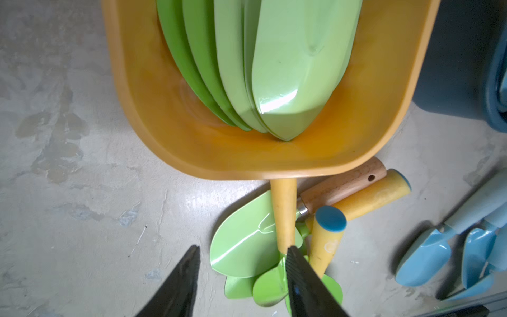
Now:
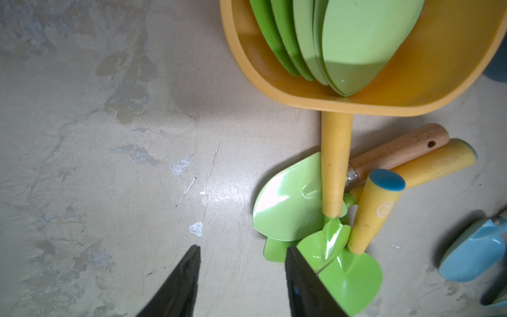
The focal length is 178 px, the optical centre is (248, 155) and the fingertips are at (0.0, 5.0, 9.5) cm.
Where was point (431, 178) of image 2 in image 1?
[373, 208]
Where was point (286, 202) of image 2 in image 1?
[242, 240]
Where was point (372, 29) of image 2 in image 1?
[303, 81]
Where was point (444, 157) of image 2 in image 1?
[383, 189]
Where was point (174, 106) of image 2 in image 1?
[112, 160]
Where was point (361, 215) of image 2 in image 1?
[313, 248]
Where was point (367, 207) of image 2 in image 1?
[316, 242]
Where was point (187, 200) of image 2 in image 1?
[139, 249]
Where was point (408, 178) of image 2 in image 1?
[354, 209]
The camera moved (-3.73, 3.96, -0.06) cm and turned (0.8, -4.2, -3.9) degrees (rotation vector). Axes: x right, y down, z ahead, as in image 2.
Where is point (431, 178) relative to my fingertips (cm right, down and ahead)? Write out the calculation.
In image 1: (373, 208)
Lens distortion: small
With the camera's turn undone = (373, 208) rotated by (-0.8, 4.2, 3.9) degrees = (390, 223)
Parallax in y = 223 - 178 = 45 px
Pixels from centre = 223 - 155 = 68 px
Depth = (focal length · move down - pixels from centre · move ahead) / parallax = (178 · 3.96 - 68 · (-0.06)) / 45 = (704.88 - (-4.08)) / 45 = 708.96 / 45 = 15.8 cm
Right of the camera ≈ 16.3 cm
Down from the camera ≈ 1.9 cm
Offset = (right, down, depth) - fingertips = (16.3, 1.9, 15.8) - (0.0, 5.0, 9.5) = (16.3, -3.1, 6.3) cm
Between the fingers? no
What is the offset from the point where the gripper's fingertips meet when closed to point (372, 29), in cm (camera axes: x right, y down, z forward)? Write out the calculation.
In image 1: (303, 81)
Lens distortion: small
With the camera's turn undone = (303, 81) rotated by (-0.8, 4.2, 3.9) degrees = (322, 86)
Parallax in y = 86 - 29 = 57 px
Pixels from centre = 86 - 155 = -69 px
Depth = (focal length · move down - pixels from centre · move ahead) / parallax = (178 · 3.96 - (-69) · (-0.06)) / 57 = (704.88 - 4.14) / 57 = 700.74 / 57 = 12.3 cm
Right of the camera ≈ 8.6 cm
Down from the camera ≈ -8.2 cm
Offset = (right, down, depth) - fingertips = (8.6, -8.2, 12.3) - (0.0, 5.0, 9.5) = (8.6, -13.2, 2.8) cm
Between the fingers? no
